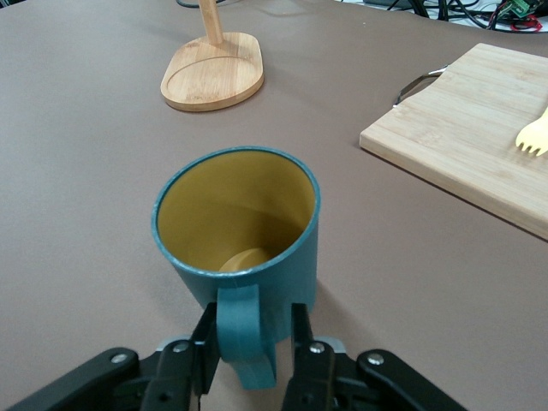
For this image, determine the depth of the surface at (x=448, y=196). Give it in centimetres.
about 27.5 cm
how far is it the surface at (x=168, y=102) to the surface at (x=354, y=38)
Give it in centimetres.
about 29.6 cm
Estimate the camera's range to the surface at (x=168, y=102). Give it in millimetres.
about 418 mm
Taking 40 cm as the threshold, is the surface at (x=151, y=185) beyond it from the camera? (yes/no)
no
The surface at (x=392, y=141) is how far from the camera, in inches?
about 12.0 in
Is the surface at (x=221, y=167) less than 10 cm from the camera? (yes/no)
no
